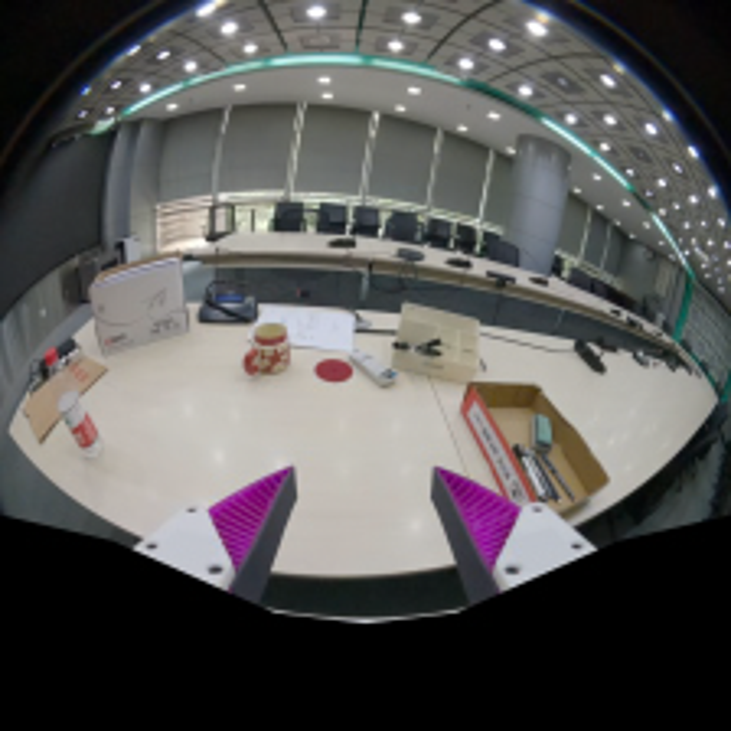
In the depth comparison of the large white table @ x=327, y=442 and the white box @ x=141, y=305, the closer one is the large white table.
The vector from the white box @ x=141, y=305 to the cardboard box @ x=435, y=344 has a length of 79.8 cm.
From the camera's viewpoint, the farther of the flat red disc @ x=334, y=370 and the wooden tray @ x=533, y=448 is the flat red disc.
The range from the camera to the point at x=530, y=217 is 343.1 cm.
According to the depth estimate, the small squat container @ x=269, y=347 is 59.5 cm from the camera.
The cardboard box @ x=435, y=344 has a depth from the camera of 65.3 cm.
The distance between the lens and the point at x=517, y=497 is 39.2 cm.
